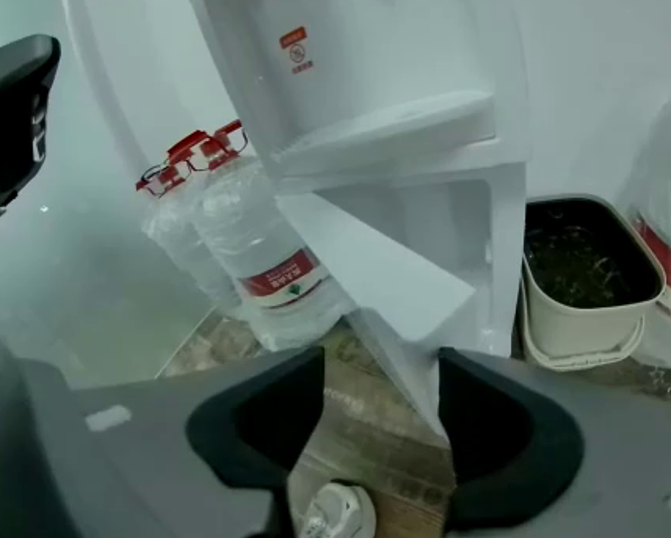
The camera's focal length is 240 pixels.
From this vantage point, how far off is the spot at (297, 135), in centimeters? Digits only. 25.5
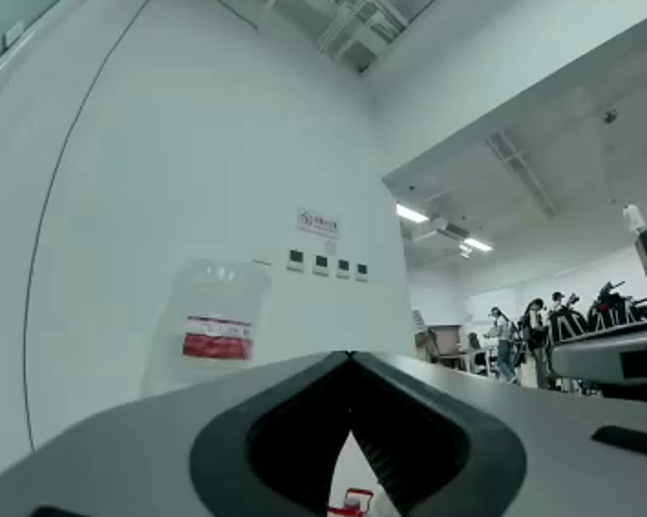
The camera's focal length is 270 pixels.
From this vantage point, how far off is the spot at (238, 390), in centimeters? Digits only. 8.4
